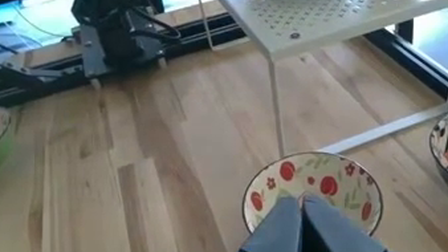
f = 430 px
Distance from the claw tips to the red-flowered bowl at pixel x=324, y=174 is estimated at 31 centimetres.
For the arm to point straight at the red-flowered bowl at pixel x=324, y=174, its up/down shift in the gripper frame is 12 centimetres down.
